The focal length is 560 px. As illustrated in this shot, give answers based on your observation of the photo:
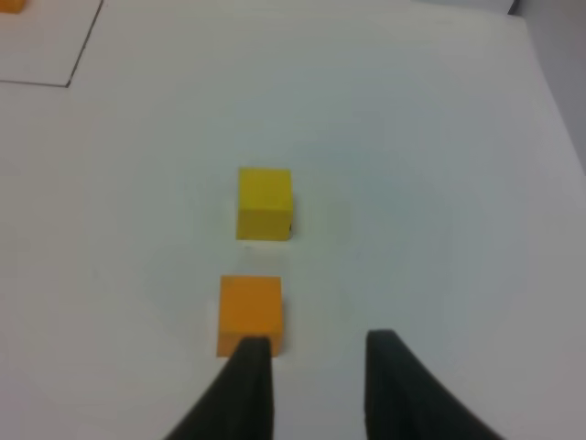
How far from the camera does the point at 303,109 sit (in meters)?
0.534

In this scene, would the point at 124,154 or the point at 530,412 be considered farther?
the point at 124,154

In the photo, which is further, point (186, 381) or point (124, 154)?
point (124, 154)

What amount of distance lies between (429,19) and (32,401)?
1.903 ft

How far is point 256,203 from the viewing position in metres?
0.403

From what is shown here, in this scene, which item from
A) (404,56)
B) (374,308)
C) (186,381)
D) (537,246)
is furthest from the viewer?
(404,56)

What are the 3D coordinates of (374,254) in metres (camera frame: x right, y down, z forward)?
(0.063, 0.026, 0.440)

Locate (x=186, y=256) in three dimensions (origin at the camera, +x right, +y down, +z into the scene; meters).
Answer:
(-0.080, 0.026, 0.412)

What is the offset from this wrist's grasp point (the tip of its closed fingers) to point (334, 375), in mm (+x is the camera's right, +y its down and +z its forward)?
(24, 73, 253)

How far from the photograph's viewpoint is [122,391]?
34.4cm

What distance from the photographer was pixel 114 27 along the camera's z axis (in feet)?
1.849

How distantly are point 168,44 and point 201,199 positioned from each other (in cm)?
20.3

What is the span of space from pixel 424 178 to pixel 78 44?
0.350 meters

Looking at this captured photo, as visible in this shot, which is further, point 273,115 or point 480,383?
point 273,115

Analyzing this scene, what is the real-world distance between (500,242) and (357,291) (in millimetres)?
141

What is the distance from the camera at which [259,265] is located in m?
0.417

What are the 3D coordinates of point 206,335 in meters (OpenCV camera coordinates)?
(-0.059, 0.077, 0.375)

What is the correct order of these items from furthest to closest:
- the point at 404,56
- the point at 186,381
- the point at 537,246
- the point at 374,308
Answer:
the point at 404,56 → the point at 537,246 → the point at 374,308 → the point at 186,381

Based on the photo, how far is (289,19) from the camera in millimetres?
624

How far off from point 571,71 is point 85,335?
53.9 centimetres

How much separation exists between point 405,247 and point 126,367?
0.228 metres

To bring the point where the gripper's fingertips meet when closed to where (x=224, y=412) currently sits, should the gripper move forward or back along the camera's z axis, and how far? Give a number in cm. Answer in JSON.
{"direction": "back", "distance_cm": 3.4}

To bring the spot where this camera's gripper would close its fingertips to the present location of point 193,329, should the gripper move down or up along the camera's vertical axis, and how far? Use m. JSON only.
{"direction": "down", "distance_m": 0.043}

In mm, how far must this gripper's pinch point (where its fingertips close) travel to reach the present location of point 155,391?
255

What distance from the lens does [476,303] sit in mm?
427

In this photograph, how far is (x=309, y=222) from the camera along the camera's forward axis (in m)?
0.450

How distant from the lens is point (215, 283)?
15.79 inches
